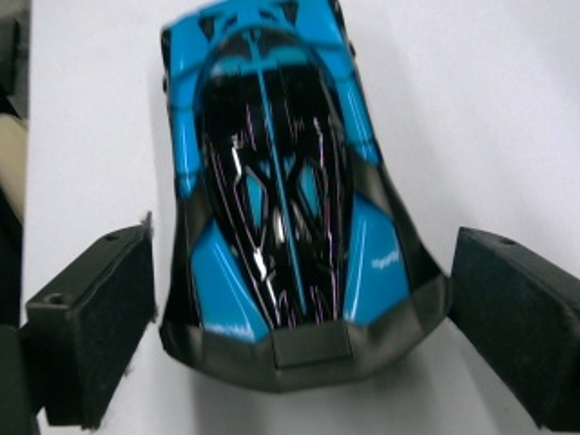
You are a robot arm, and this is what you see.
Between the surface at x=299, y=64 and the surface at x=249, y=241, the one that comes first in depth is the surface at x=249, y=241.
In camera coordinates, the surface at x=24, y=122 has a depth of 28.3 cm.
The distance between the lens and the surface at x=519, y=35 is 15.7 cm.
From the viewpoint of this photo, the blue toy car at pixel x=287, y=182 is 10.5 cm away.
